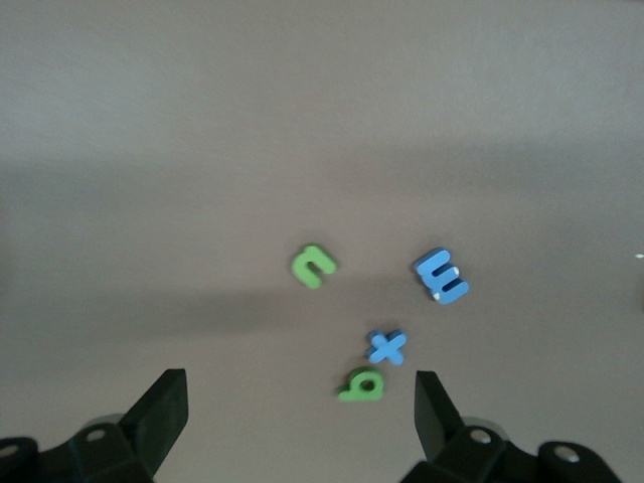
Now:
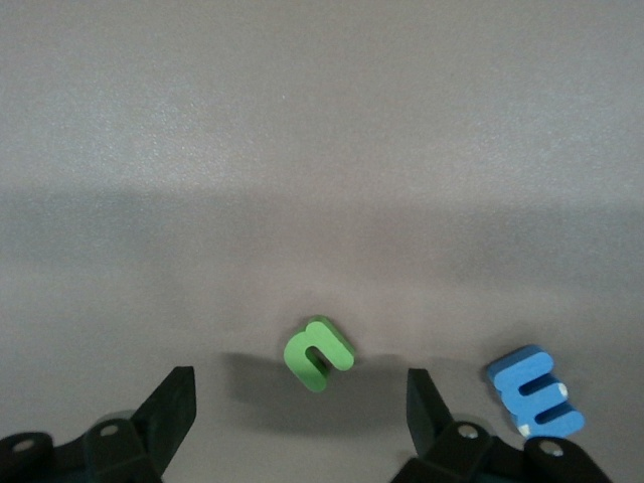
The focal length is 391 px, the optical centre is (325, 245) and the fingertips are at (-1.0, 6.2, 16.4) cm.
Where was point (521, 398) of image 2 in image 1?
[433, 278]
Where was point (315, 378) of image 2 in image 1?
[312, 280]
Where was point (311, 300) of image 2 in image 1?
[305, 234]
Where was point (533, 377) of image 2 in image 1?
[439, 265]
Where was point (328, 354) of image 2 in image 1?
[320, 264]
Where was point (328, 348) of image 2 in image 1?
[320, 261]
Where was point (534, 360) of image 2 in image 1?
[440, 255]
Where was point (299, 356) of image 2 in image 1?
[301, 268]
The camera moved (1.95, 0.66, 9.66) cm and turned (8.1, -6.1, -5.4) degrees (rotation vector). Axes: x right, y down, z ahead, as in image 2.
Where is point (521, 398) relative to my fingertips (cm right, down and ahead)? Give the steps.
Same point in image 1: (433, 278)
Lens distortion: small
Without the rotation = (433, 278) rotated by (-8.1, 6.1, 5.4) degrees = (476, 350)
Disparity in y = 350 − 398 = -48 px
Pixels from centre = 350 − 245 = 105 px
Depth = (focal length × move down − pixels from centre × move ahead) / disparity = (391 × 0.66 − 105 × 9.66) / (-48) = (258.06 − 1014.3) / (-48) = -756.24 / (-48) = 15.8 cm
Right of the camera = (x − centre x) × depth / focal length = (521 − 325) × 15.8 / 391 = 7.9 cm
Down from the camera = (y − centre y) × depth / focal length = (398 − 245) × 15.8 / 391 = 6.2 cm
Offset = (right, down, depth) − fingertips = (7.9, 6.2, 15.8) − (-1.0, 6.2, 16.4) = (8.9, 0.0, -0.6) cm
If I closed now, would that point be between the fingertips? no
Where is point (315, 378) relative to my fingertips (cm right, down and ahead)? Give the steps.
Same point in image 1: (312, 280)
Lens distortion: small
Without the rotation = (312, 280) rotated by (-8.1, 6.1, 5.4) degrees = (348, 337)
Disparity in y = 337 − 378 = -41 px
Pixels from centre = 337 − 245 = 92 px
Depth = (focal length × move down − pixels from centre × move ahead) / disparity = (391 × 0.66 − 92 × 9.66) / (-41) = (258.06 − 888.72) / (-41) = -630.66 / (-41) = 15.4 cm
Right of the camera = (x − centre x) × depth / focal length = (315 − 325) × 15.4 / 391 = -0.4 cm
Down from the camera = (y − centre y) × depth / focal length = (378 − 245) × 15.4 / 391 = 5.2 cm
Offset = (right, down, depth) − fingertips = (-0.4, 5.2, 15.4) − (-1.0, 6.2, 16.4) = (0.6, -1.0, -1.0) cm
If I closed now, would that point be between the fingertips? maybe
